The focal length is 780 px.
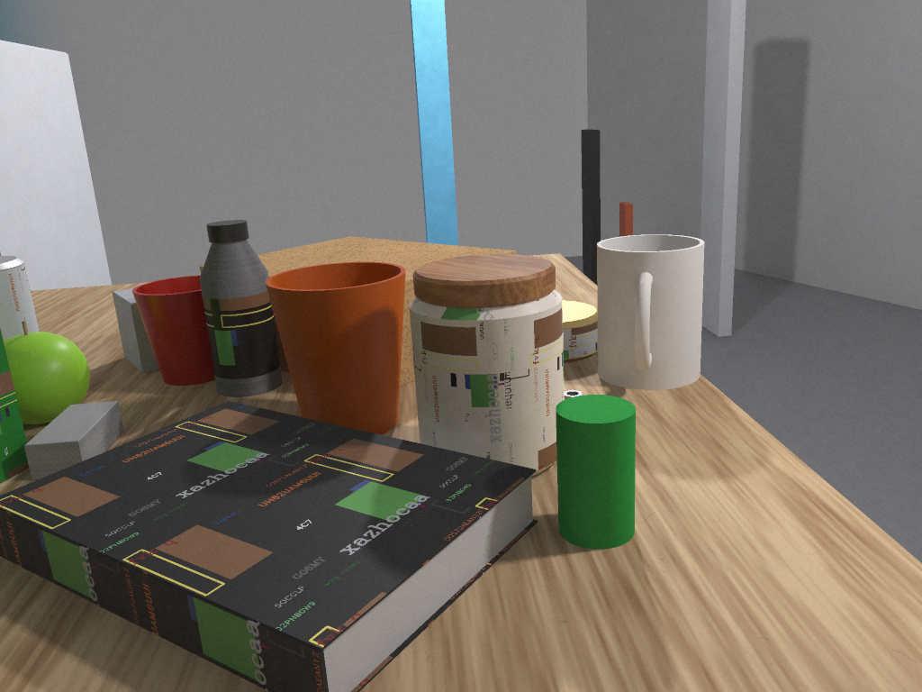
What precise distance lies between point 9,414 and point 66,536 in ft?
0.569

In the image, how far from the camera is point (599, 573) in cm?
35.2

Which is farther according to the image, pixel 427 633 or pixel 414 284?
pixel 414 284

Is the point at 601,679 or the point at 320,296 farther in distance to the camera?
the point at 320,296

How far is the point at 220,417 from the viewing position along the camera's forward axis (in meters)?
0.485

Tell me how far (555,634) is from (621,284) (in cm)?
30.4

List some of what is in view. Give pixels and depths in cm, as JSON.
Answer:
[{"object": "cup", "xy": [176, 329], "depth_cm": 62.2}, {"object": "cylinder", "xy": [596, 470], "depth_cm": 35.9}]

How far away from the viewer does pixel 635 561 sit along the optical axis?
0.359 m

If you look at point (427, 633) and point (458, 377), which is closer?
point (427, 633)

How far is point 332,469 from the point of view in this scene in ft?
1.322

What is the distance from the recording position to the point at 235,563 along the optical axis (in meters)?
0.322

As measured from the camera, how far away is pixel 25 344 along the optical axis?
0.552 m

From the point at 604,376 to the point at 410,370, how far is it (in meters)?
0.151

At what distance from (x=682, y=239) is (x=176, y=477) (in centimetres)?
40.1

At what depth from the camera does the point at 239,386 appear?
60.5cm

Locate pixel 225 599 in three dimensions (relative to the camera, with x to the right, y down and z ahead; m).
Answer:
(-0.090, 0.097, 0.298)

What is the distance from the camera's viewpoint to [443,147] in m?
2.076

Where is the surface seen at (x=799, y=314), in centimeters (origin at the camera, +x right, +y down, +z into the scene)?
(151.5, -13.9, 349.2)
